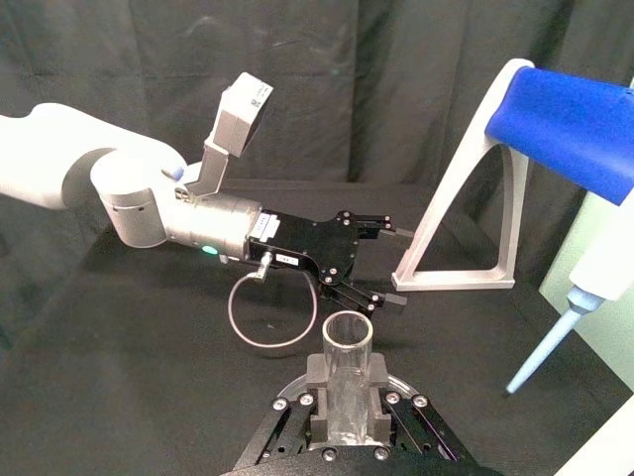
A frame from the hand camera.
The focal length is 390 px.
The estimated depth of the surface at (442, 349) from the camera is 423 mm.
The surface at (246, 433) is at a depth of 318 mm.
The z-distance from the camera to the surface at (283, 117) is 738 mm.
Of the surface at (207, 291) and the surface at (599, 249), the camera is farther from the surface at (207, 291).
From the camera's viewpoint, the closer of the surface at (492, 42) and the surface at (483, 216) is the surface at (492, 42).
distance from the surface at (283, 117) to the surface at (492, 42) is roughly 393 mm
